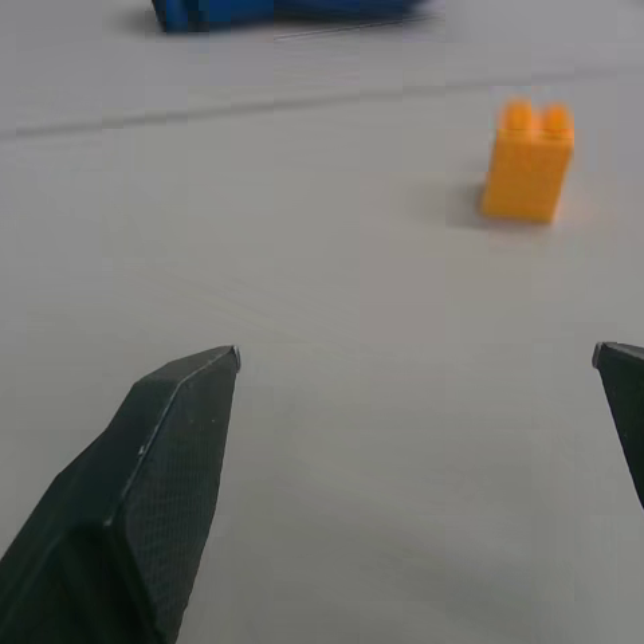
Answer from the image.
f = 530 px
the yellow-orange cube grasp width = 31 mm
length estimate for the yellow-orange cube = 46 mm
